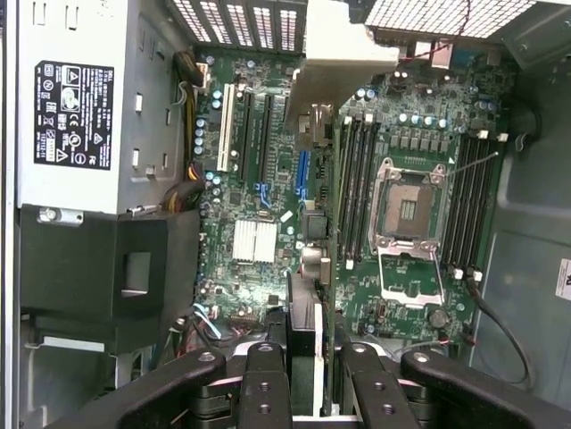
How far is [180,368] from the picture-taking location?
9.5 centimetres

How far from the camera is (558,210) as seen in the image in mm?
286

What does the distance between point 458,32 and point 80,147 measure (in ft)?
1.05

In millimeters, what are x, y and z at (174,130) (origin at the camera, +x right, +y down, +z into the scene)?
(-103, -83, 327)

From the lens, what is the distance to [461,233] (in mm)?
371

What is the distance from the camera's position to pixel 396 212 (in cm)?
36.9

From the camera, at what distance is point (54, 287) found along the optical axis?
234mm

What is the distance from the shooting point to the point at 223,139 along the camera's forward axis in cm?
34.9

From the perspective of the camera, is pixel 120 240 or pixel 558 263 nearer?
pixel 120 240

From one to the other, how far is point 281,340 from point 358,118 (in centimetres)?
27.8

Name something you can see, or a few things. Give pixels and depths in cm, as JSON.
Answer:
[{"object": "green motherboard", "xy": [268, 179], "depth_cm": 36.7}, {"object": "gpu", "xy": [305, 313], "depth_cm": 12.5}, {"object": "open CPU socket", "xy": [406, 210], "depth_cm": 36.8}]

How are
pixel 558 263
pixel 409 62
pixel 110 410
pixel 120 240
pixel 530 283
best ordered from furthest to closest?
pixel 409 62 → pixel 530 283 → pixel 558 263 → pixel 120 240 → pixel 110 410

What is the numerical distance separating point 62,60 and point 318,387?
23.8cm

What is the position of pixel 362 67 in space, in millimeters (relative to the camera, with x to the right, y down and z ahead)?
(19, -36, 84)

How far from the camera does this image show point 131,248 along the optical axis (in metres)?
0.24

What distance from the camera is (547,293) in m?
0.29

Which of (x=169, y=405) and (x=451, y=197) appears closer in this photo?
(x=169, y=405)

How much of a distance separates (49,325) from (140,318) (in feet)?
0.20
